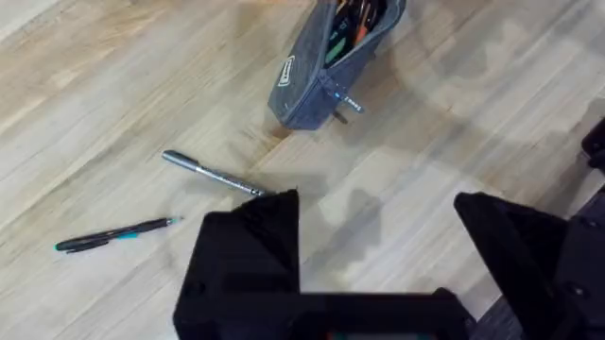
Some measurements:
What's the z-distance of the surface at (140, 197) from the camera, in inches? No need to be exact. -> 17 inches.
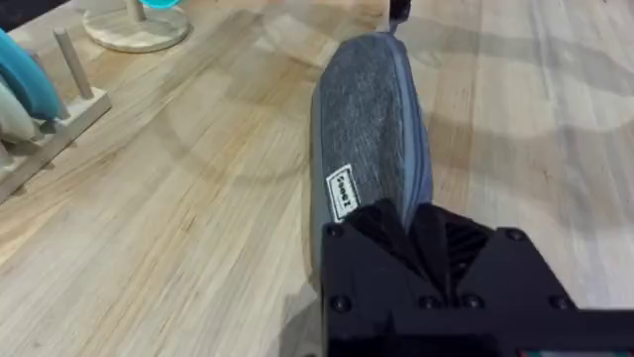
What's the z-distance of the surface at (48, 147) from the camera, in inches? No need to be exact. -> 10 inches.
